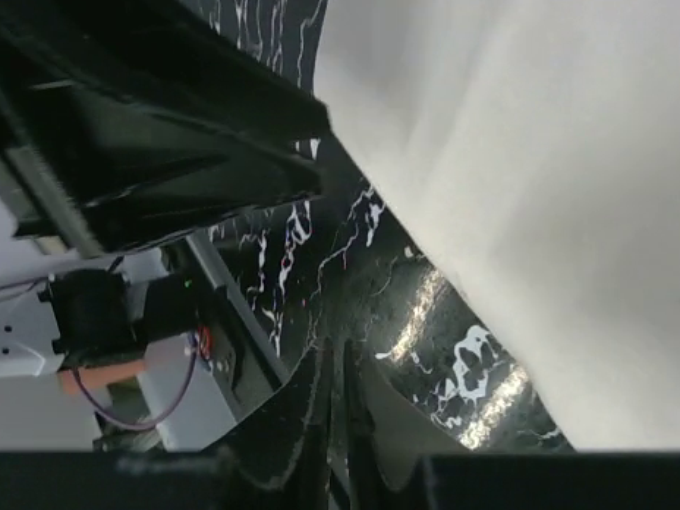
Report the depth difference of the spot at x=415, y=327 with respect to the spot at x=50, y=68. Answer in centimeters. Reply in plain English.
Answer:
The distance from the camera to the spot at x=415, y=327 minus the distance to the spot at x=50, y=68 comes out to 14.7 cm.
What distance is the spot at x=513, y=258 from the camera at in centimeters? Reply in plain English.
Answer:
The camera depth at the spot at x=513, y=258 is 19.1 cm.
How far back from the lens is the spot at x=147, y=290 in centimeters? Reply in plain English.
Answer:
From where the picture was taken, the spot at x=147, y=290 is about 55.6 cm away.
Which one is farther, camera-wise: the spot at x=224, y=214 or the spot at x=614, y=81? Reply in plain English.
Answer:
Comparing how far the spot at x=224, y=214 and the spot at x=614, y=81 are from the camera, the farther is the spot at x=224, y=214.
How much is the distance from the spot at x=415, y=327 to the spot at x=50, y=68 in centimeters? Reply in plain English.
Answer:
The distance from the spot at x=415, y=327 to the spot at x=50, y=68 is 20.6 cm.
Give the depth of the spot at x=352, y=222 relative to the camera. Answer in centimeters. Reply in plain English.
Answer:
The spot at x=352, y=222 sits 32.7 cm from the camera.
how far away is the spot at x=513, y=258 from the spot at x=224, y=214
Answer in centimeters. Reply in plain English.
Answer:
The 3D distance between the spot at x=224, y=214 and the spot at x=513, y=258 comes to 9.9 cm.
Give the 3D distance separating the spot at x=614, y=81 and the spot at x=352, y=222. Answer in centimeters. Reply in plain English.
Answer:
The spot at x=352, y=222 lies at a distance from the spot at x=614, y=81 of about 19.1 cm.
